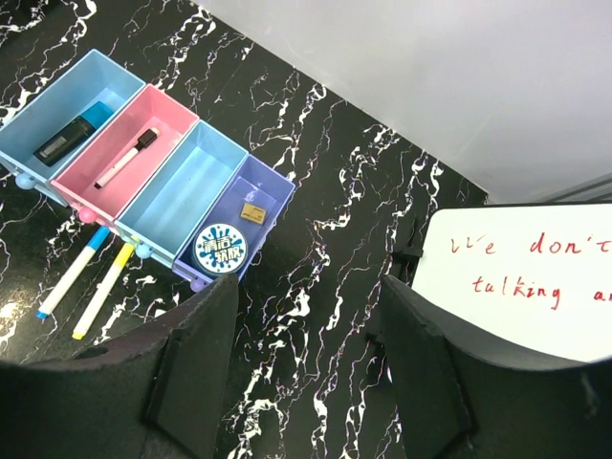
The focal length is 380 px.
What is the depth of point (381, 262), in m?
0.597
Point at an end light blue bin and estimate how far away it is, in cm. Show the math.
Location: (94, 78)
Endpoints: (22, 183), (105, 57)
Span in the image = sqrt((105 - 22)**2 + (183 - 57)**2) = 151 px
True span ~ 18.0 cm
Distance = focal length * true span / span in the image = 380 * 18.0 / 151 = 45.3 cm
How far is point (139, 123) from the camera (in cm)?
49.7
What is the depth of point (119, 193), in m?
0.480
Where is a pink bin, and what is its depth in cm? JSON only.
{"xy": [151, 109], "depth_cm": 50.4}
